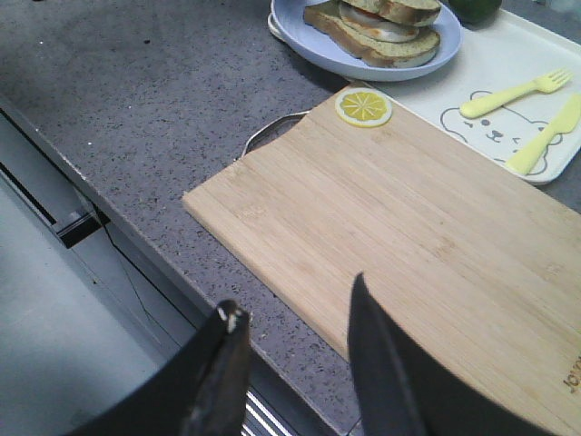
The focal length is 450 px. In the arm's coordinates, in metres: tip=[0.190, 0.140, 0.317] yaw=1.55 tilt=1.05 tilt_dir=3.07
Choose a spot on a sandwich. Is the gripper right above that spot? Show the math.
Sandwich: at (388, 34)
Where the gripper would land: below the image
Error right in the image ≈ 0.118 m
Error up in the image ≈ 0.409 m
Image right, in the arm's axes = (cos(yaw), sin(yaw)) = (cos(1.55), sin(1.55)) = (0.021, 1.000)
Image up, in the arm's axes = (-sin(yaw), cos(yaw)) = (-1.000, 0.021)
Move = error right * image right + error up * image up = 0.118 * (0.021, 1.000) + 0.409 * (-1.000, 0.021) = (-0.407, 0.127) m
Goal = tip + move = (0.190, 0.140) + (-0.407, 0.127) = (-0.217, 0.267) m
Length of the move = sqrt((-0.407)^2 + 0.127^2) = 0.426 m
Lined up (within 0.02 m)? 0.426 >= 0.02, so no
